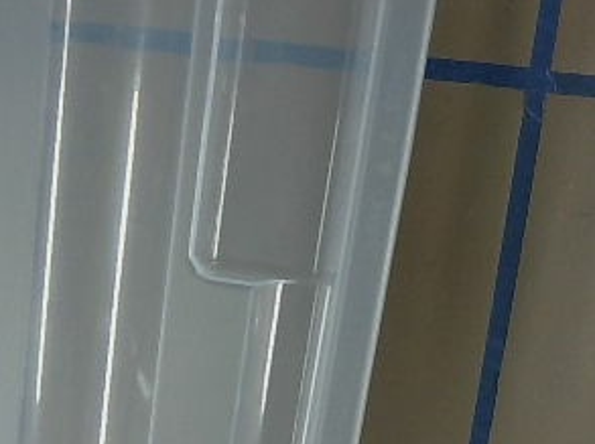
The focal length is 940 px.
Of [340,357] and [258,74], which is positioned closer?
[340,357]

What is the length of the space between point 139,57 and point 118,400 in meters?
0.17

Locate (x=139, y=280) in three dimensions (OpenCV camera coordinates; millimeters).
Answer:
(-76, 28, 452)

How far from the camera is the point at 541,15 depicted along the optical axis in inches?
16.90

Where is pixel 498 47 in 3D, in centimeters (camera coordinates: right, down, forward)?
(9.2, -8.0, 43.2)

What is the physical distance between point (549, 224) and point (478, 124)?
0.06m

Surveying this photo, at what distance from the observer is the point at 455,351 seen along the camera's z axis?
0.46 metres

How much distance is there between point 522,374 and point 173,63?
227 mm

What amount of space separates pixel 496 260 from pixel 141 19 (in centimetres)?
20.0

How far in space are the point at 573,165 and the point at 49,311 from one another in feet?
0.85

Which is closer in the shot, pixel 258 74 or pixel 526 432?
pixel 258 74

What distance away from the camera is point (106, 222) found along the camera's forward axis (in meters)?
0.45

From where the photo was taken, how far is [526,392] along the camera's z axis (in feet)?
1.53

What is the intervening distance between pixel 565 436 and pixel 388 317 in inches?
4.48

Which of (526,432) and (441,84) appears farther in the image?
(526,432)

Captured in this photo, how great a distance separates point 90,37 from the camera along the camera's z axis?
16.85 inches

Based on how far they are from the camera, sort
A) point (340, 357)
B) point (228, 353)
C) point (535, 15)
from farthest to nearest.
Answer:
point (228, 353) > point (535, 15) > point (340, 357)

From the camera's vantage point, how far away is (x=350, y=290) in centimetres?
25.4

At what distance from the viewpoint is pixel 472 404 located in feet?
1.54

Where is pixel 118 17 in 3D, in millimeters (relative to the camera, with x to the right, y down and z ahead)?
(-79, -91, 427)

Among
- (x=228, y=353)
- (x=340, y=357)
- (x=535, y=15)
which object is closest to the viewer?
(x=340, y=357)

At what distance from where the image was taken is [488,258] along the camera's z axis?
453 mm

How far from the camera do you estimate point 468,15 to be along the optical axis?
429mm
